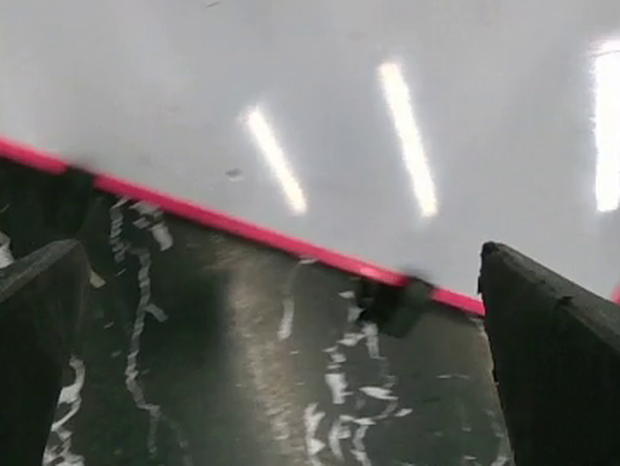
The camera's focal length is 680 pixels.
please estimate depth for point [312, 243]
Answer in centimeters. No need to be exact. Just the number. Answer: 29
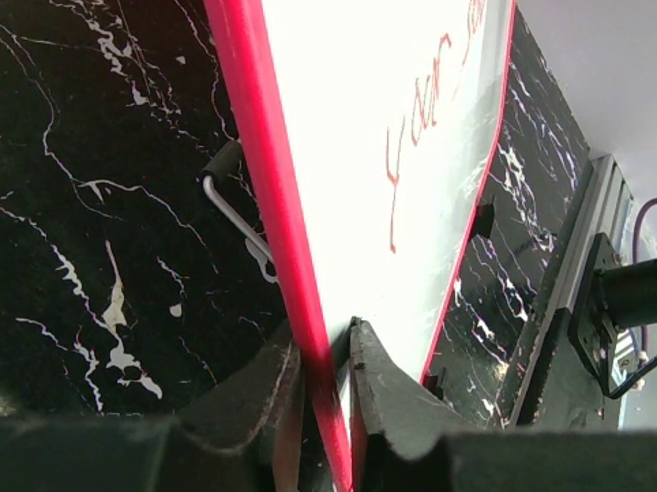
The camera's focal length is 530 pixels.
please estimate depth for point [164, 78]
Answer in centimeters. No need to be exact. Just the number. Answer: 25
